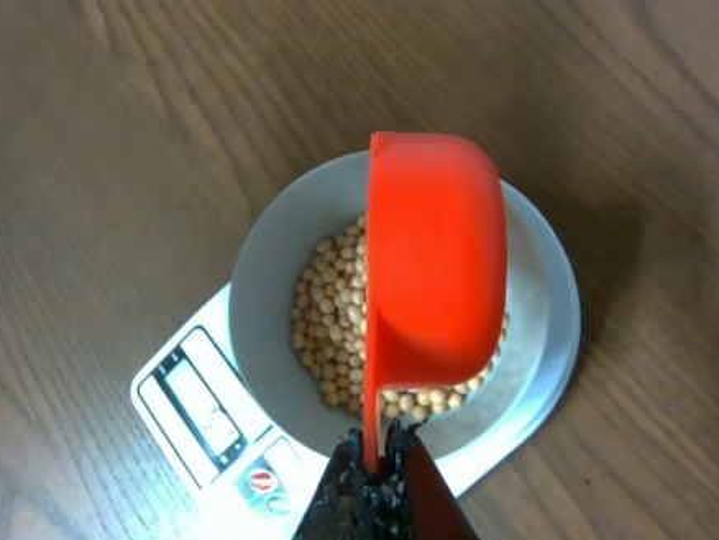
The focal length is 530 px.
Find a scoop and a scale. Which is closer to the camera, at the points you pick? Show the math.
Scoop: pixel (437, 245), depth ≈ 10.6 cm
Scale: pixel (247, 468), depth ≈ 26.4 cm
Comparison: 10.6 < 26.4
Closer: scoop
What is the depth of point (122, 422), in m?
0.30
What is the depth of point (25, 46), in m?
0.37
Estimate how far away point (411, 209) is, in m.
0.11
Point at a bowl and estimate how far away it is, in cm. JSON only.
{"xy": [320, 204], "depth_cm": 22.4}
